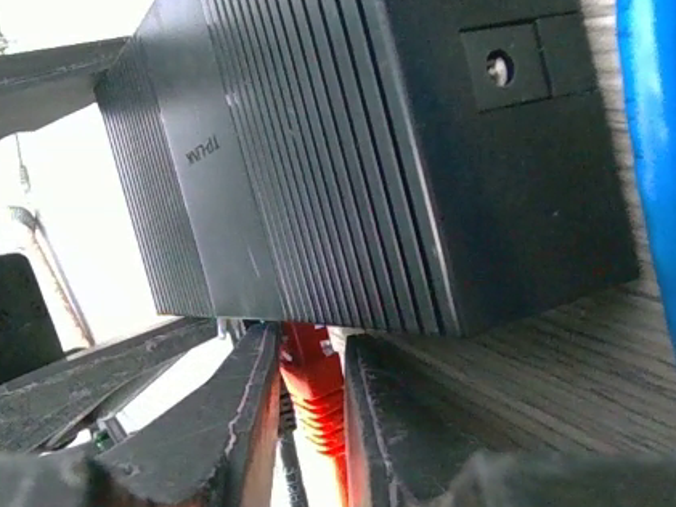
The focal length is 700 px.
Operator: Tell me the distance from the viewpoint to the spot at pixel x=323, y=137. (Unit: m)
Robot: 0.091 m
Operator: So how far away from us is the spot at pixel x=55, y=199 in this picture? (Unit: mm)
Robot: 507 mm
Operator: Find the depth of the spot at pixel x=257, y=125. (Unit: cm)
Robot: 10.8 cm
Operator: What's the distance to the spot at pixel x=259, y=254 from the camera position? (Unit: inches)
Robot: 4.7 in
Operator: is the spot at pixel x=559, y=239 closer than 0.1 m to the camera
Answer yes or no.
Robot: yes
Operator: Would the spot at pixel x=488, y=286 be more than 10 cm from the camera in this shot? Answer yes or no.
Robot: no
